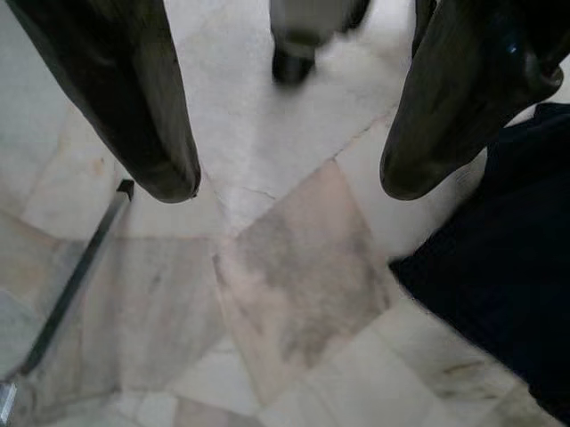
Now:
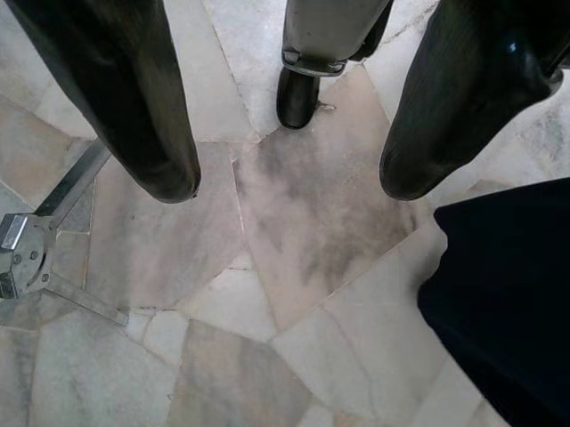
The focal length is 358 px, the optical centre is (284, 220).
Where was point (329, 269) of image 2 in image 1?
[307, 347]
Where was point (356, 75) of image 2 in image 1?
[328, 169]
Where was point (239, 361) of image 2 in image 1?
out of view
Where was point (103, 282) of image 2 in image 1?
[96, 368]
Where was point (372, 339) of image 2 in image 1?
[350, 407]
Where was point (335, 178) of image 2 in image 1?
[310, 266]
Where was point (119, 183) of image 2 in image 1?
[105, 279]
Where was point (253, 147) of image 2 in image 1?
[231, 241]
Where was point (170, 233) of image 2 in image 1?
[156, 322]
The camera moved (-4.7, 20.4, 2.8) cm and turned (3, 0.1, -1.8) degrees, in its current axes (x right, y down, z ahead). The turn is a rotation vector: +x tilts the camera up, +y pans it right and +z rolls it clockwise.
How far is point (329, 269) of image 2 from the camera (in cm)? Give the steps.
In image 1: (307, 347)
Lens distortion: small
Corrected for the turn = (307, 347) rotated by (-3, -0.1, 1.8) degrees = (302, 369)
Parallax in y = 369 - 269 = 100 px
Pixels from centre = 369 - 220 = 149 px
Depth = (focal length * move down - pixels from centre * move ahead) / parallax = (358 * 20.4 - 149 * 2.8) / 100 = (7303.2 - 417.2) / 100 = 6886 / 100 = 68.9 cm
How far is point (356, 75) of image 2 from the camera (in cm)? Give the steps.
In image 1: (328, 169)
Lens distortion: small
Corrected for the turn = (328, 169) rotated by (-3, -0.1, 1.8) degrees = (328, 189)
Parallax in y = 189 - 75 = 114 px
Pixels from centre = 189 - 220 = -31 px
Depth = (focal length * move down - pixels from centre * move ahead) / parallax = (358 * 20.4 - (-31) * 2.8) / 114 = (7303.2 - (-86.8)) / 114 = 7390 / 114 = 64.8 cm
